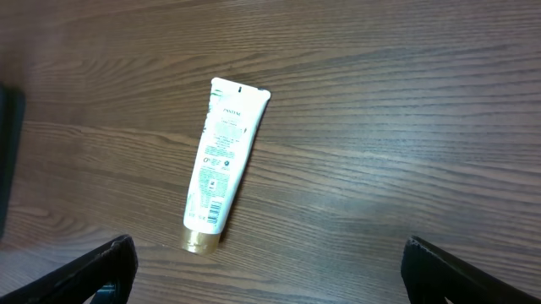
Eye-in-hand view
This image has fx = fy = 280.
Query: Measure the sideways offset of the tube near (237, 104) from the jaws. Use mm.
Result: left by 40
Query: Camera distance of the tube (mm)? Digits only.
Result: 346
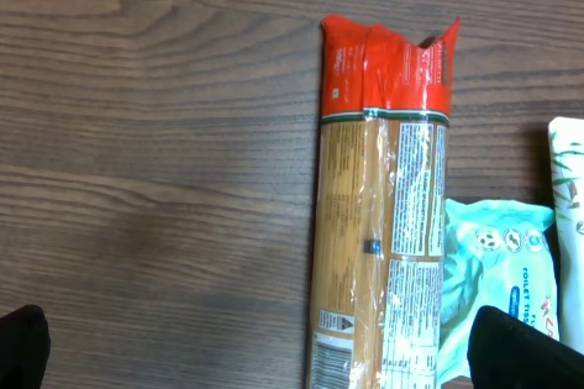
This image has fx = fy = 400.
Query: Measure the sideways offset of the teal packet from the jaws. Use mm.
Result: right by 150
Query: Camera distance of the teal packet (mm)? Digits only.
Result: 242
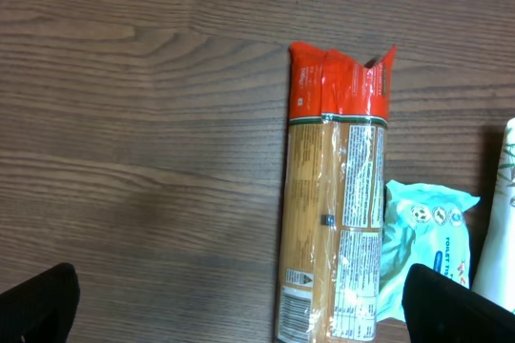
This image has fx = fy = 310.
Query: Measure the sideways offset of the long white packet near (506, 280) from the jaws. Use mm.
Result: right by 205
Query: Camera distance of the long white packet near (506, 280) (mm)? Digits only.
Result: 231
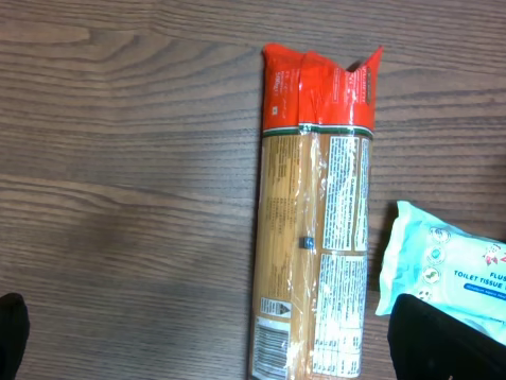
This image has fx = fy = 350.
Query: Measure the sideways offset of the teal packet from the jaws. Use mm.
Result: right by 195
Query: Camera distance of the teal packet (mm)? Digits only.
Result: 249
